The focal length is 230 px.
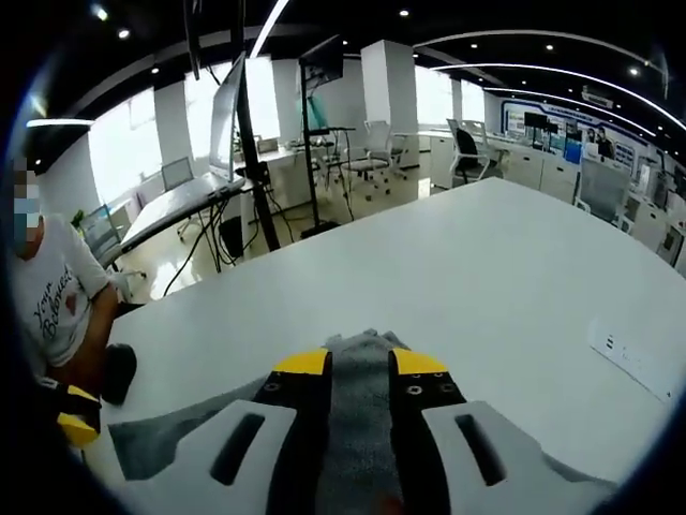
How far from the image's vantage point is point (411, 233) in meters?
0.395

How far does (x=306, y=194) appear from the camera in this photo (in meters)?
2.791

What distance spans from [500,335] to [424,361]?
0.163 metres

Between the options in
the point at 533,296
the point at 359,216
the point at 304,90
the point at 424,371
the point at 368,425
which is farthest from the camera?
the point at 359,216

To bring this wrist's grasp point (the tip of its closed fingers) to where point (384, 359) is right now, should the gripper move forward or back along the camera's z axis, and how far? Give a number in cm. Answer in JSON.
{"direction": "forward", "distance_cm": 5.3}

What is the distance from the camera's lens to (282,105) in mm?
3595

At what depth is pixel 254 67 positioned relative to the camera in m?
2.945

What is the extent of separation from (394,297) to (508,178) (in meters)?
2.600

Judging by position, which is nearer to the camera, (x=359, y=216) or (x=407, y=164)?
(x=359, y=216)

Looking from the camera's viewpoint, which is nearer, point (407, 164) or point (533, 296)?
point (533, 296)

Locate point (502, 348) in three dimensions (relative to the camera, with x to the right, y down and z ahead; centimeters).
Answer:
(15.0, 10.0, 17.9)

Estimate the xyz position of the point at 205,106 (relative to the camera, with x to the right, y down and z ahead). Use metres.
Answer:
(-2.752, -2.639, 2.852)

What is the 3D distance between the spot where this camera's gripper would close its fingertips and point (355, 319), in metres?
0.117

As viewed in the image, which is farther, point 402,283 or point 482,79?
point 482,79

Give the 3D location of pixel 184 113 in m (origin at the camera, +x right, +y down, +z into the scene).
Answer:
(-3.138, -2.529, 2.700)

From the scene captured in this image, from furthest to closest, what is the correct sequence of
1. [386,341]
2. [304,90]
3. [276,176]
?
[276,176] > [304,90] > [386,341]

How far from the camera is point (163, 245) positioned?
2.281 metres

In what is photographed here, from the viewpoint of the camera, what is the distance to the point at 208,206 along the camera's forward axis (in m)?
0.330

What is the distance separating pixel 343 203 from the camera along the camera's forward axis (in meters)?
2.685

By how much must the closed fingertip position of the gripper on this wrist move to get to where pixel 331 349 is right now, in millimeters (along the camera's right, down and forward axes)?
(-33, 39, 72)

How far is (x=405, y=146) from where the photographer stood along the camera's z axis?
11.514ft

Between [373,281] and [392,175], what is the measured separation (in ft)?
12.090

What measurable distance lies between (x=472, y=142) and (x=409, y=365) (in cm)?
247.5

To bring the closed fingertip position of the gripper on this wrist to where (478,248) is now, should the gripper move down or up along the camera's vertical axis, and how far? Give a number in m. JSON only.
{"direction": "up", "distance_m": 0.058}

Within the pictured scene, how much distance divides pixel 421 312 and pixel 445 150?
3.046 m

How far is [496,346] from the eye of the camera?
0.603 ft

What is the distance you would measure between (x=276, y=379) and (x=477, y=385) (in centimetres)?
17.9
